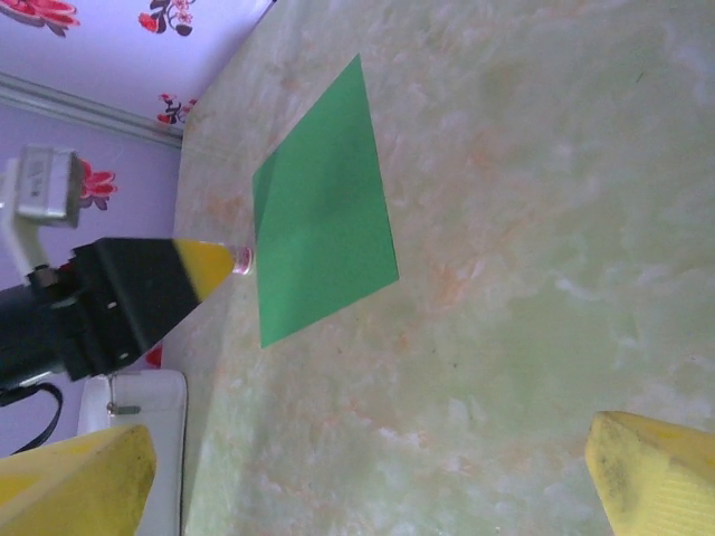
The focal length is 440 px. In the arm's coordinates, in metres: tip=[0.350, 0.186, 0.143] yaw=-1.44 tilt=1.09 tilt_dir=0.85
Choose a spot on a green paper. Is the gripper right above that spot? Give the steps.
Green paper: pixel (324, 237)
Where the gripper would land: (627, 415)
Error right in the image ≈ -0.203 m
Error up in the image ≈ 0.137 m
Image right, in the arm's axes = (cos(yaw), sin(yaw)) = (cos(-1.44), sin(-1.44)) = (0.130, -0.991)
Image up, in the arm's axes = (-sin(yaw), cos(yaw)) = (0.991, 0.130)
Move = error right × image right + error up × image up = -0.203 × (0.130, -0.991) + 0.137 × (0.991, 0.130) = (0.109, 0.219) m
Target = tip + move = (0.350, 0.186) + (0.109, 0.219) = (0.459, 0.405) m
Length of the move = √(0.109² + 0.219²) = 0.245 m
Lined up (within 0.02 m)? 0.245 ≥ 0.02, so no
